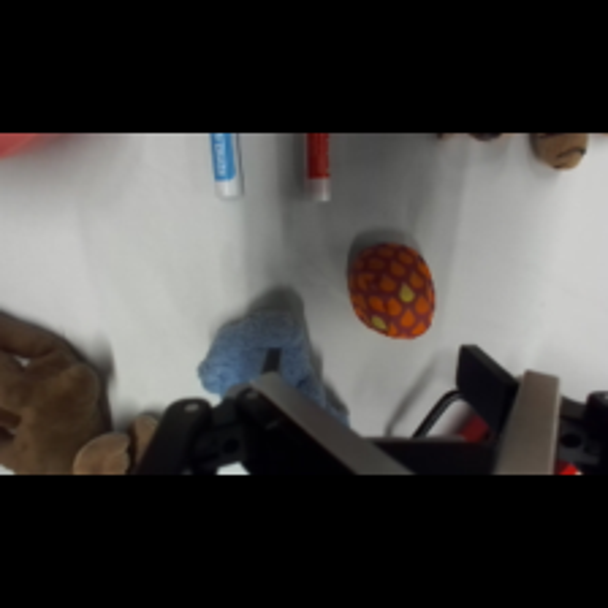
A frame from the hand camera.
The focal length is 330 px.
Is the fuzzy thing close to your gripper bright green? No, the fuzzy thing near my gripper is blue.
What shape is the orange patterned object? It's rounded and egg-like.
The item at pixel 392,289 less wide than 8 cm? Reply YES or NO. YES.
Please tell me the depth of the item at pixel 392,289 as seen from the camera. Approximately 21.4 cm.
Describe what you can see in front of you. I see a white surface with several objects spread across it, including an orange patterned rounded item, a fuzzy blue item and a brown plush toy at the left. Two tube-like items, one blue and white and one red, are at the top, and my gripper's dark fingers reach in from the bottom.
